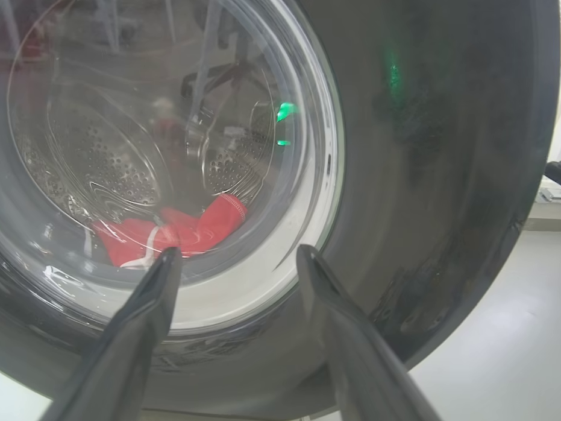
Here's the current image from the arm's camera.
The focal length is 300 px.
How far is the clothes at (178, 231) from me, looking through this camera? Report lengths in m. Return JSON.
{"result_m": 0.348}
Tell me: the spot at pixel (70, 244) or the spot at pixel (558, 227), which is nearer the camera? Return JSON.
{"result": "spot at pixel (70, 244)"}
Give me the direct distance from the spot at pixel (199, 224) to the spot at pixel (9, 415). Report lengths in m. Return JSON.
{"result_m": 0.373}
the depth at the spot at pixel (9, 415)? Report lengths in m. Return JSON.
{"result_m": 0.331}
